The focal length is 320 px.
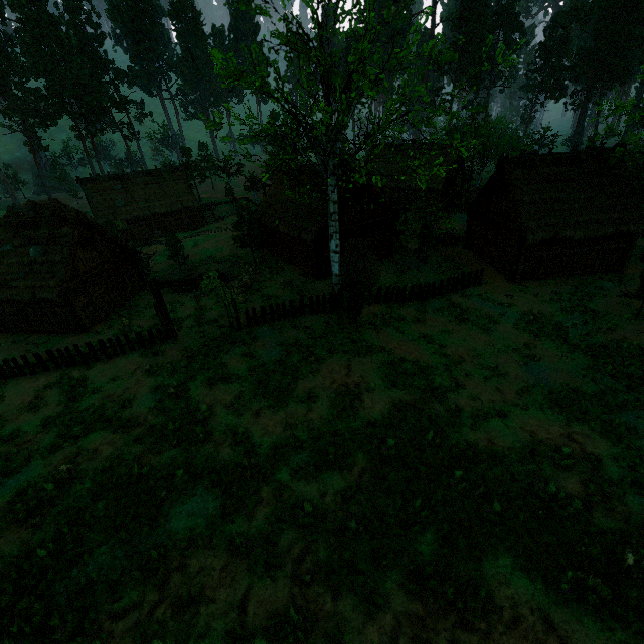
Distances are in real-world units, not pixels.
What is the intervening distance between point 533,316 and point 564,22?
6736 cm

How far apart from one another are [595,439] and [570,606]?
5797 millimetres

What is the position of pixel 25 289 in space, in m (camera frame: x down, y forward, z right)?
(-2.33, 22.95, -21.12)

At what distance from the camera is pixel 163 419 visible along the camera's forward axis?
13141 mm

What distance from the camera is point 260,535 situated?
8820 mm

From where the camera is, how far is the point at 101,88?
54125 millimetres

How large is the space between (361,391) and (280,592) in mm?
7559

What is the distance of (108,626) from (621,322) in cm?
2532

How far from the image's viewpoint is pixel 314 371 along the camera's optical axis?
15.0m

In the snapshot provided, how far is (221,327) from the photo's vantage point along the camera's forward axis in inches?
762

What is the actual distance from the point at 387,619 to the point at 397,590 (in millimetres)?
625

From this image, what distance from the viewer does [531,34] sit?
74938 mm

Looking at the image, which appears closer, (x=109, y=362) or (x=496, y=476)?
(x=496, y=476)

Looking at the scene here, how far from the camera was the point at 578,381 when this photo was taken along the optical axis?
561 inches

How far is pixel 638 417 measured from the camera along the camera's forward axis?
1170cm

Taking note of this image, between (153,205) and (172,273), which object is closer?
(172,273)

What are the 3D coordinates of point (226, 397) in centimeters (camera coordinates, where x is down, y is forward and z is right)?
(331, 1403, -414)

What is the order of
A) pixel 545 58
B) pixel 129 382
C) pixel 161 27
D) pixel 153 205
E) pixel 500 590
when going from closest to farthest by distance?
pixel 500 590 → pixel 129 382 → pixel 153 205 → pixel 545 58 → pixel 161 27

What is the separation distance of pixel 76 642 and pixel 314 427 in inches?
308

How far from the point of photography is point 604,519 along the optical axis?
27.9ft

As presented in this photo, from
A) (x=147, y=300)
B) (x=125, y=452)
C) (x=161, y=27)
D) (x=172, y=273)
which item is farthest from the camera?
(x=161, y=27)

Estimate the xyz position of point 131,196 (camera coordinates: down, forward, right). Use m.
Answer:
(-16.01, 41.16, -24.37)
